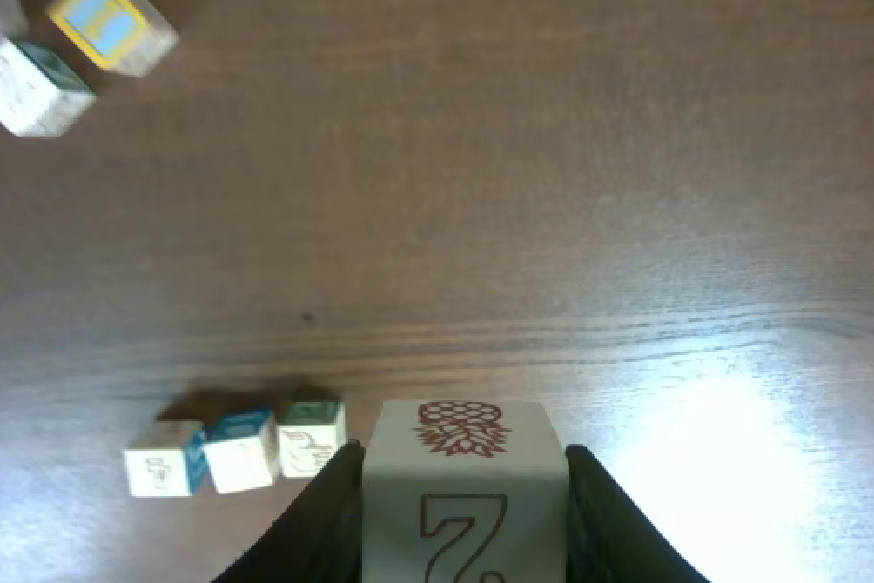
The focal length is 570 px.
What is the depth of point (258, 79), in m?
0.279
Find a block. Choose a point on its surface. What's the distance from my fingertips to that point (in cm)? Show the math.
Where the fingertips would meet: at (460, 475), depth ≈ 9.5 cm
Block: at (463, 467), depth ≈ 8.1 cm
Ahead = object depth − fingertip depth = 8.1 − 9.5 = -1.4 cm
Right of the fingertips ≈ 0.1 cm
Down from the fingertips ≈ -0.6 cm
Total distance = √(ahead² + right² + down²) = √((-1.4)² + 0.1² + (-0.6)²) = 1.5 cm
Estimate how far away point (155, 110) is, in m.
0.280
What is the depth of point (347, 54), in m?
0.279
